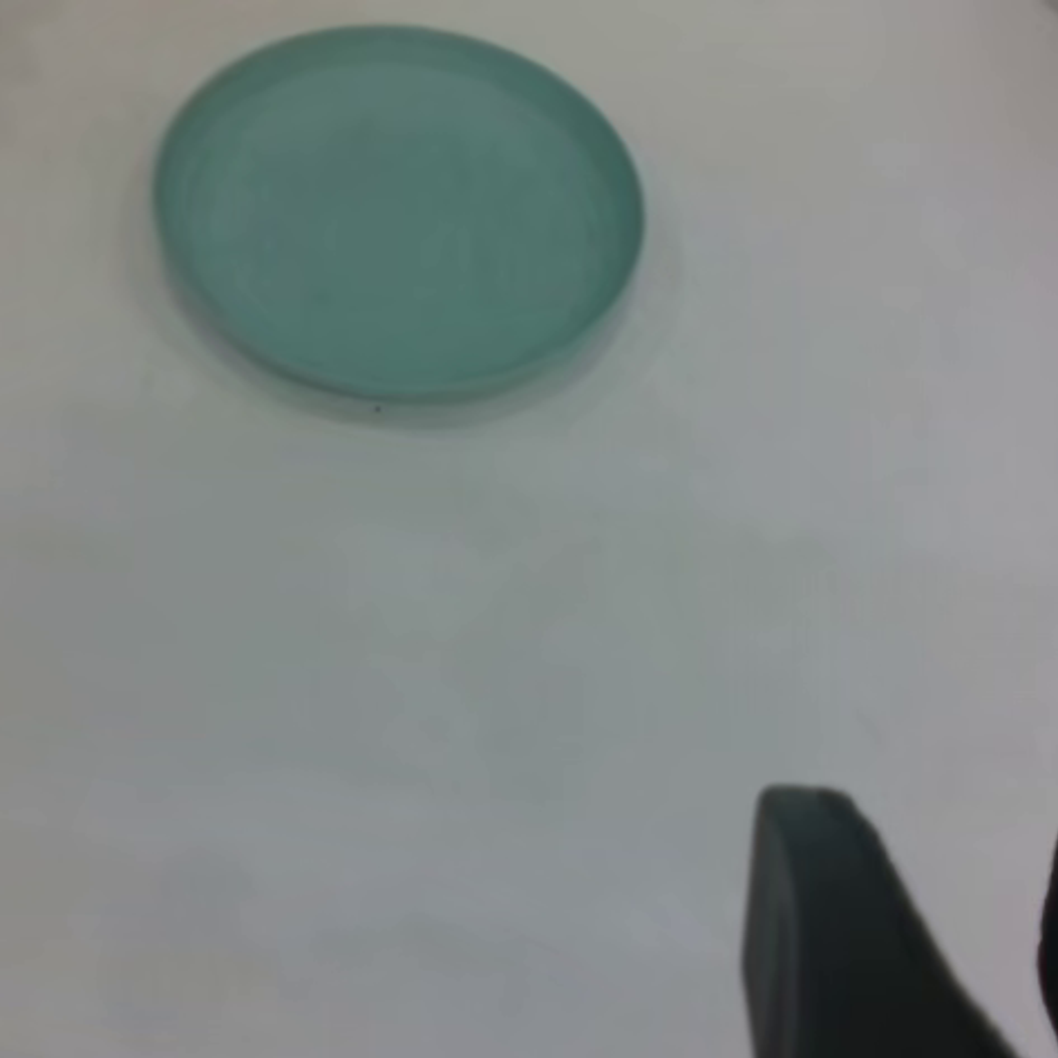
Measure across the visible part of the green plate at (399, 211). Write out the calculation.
True size ~ 20.6 cm
Edges: (155, 170), (637, 258)
Apparent size = sqrt((637 - 155)**2 + (258 - 170)**2) = 490 px
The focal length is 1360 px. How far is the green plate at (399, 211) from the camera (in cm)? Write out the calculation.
Distance from the camera = focal length * true size / apparent size = 1360 * 20.6 / 490 = 57.2 cm
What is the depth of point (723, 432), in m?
0.545
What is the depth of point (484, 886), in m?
0.435
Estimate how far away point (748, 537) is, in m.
0.519
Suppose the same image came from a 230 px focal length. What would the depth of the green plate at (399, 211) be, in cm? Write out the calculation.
Distance from the camera = focal length * true size / apparent size = 230 * 20.6 / 490 = 9.7 cm
